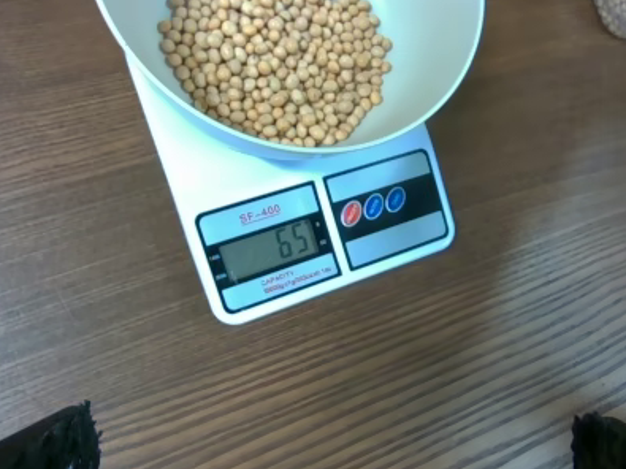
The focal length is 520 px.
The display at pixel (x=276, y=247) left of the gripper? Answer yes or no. yes
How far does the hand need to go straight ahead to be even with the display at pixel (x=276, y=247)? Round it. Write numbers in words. eighteen centimetres
